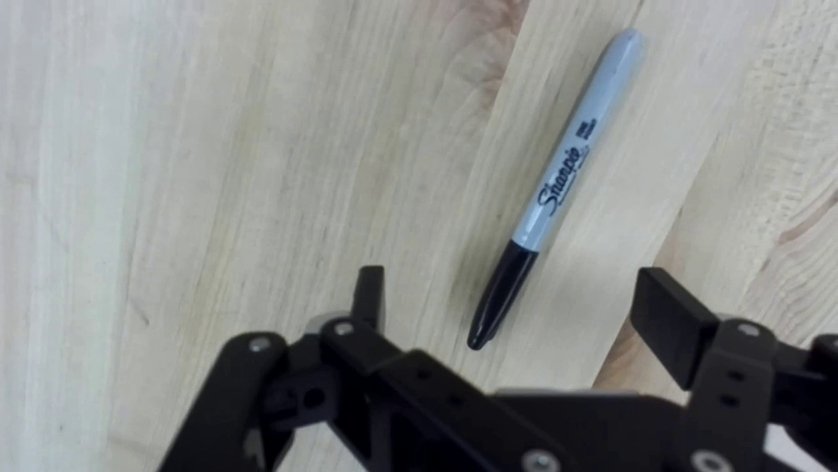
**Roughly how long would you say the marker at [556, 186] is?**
5.4in

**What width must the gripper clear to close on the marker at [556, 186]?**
0.5in

